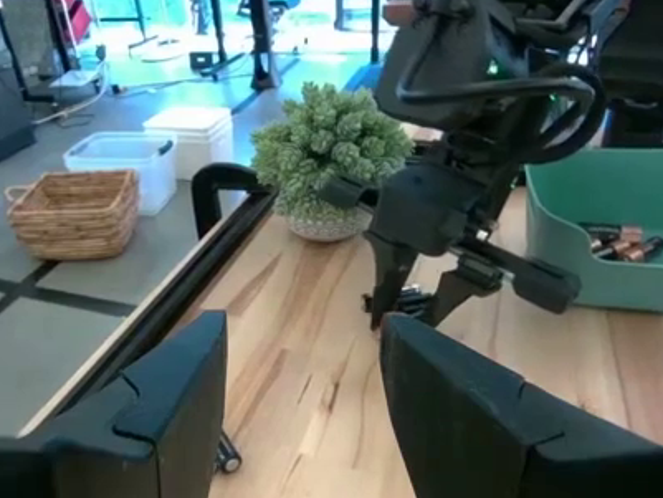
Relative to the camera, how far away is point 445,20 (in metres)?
0.289

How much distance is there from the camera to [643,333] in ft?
1.379

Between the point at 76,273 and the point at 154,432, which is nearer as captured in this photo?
the point at 154,432

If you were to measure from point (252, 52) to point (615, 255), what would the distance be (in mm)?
4360

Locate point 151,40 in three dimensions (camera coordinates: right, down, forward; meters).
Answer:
(-1.671, -1.932, 4.753)

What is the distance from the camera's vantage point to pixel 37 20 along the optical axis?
379.7 cm

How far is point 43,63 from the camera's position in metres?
3.926

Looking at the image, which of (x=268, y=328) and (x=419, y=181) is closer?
(x=419, y=181)

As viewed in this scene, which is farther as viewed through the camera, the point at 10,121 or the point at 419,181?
the point at 10,121

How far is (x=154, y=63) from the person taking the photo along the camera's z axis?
459.4 cm

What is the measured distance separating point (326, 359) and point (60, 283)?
5.949 ft

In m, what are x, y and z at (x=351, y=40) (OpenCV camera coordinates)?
(0.152, -1.764, 4.570)

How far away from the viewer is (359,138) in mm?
473

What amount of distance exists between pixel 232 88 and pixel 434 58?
12.795ft

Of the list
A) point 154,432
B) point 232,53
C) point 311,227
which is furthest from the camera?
point 232,53

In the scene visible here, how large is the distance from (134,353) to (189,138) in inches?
88.77

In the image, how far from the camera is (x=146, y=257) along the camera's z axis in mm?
2042

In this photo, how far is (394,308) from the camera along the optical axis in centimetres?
42.2

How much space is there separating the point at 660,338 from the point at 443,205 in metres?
0.219

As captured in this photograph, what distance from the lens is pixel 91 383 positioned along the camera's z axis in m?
0.359

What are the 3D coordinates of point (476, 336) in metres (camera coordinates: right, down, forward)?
(0.107, 0.066, 0.420)

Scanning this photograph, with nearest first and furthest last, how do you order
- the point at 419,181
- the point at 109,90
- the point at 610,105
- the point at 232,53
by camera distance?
the point at 419,181 → the point at 610,105 → the point at 109,90 → the point at 232,53

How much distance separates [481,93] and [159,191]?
222.2 centimetres
